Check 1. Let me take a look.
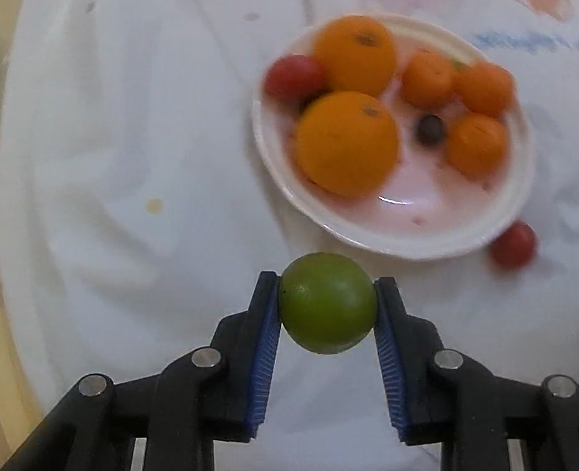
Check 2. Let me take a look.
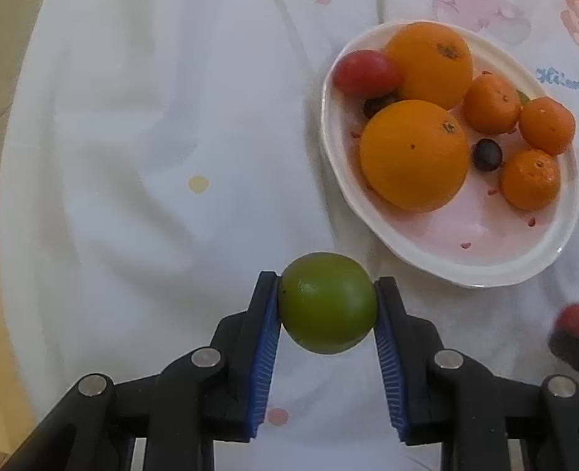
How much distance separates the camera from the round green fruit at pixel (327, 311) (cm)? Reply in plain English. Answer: The scene depth at the round green fruit at pixel (327, 311) is 10.8 cm.
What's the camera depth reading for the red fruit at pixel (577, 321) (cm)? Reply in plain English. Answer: Seen from the camera, the red fruit at pixel (577, 321) lies at a depth of 17.1 cm.
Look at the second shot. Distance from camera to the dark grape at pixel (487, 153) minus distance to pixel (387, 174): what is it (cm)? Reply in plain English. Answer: The dark grape at pixel (487, 153) is more remote from the camera than pixel (387, 174) by 3.5 cm.
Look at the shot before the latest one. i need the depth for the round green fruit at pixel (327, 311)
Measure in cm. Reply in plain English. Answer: The distance between the camera and the round green fruit at pixel (327, 311) comes out to 10.7 cm.
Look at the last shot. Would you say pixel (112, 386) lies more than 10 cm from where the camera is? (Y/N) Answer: N
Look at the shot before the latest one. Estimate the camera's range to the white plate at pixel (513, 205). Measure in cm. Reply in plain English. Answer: Seen from the camera, the white plate at pixel (513, 205) lies at a depth of 21.6 cm.
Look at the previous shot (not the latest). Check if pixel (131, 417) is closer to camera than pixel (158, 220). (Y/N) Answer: Y
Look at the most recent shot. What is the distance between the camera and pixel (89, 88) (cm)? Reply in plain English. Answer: The scene depth at pixel (89, 88) is 19.8 cm.
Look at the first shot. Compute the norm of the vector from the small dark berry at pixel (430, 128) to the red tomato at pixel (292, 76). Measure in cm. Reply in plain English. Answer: The distance of the small dark berry at pixel (430, 128) from the red tomato at pixel (292, 76) is about 10.2 cm.
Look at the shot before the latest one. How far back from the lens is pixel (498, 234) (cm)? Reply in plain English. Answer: Pixel (498, 234) is at a depth of 20.8 cm.
